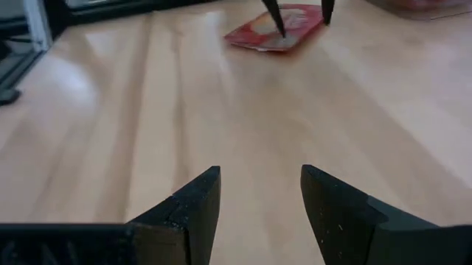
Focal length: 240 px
Straight-line range from the fingertips to the red packet: 29.4 cm.
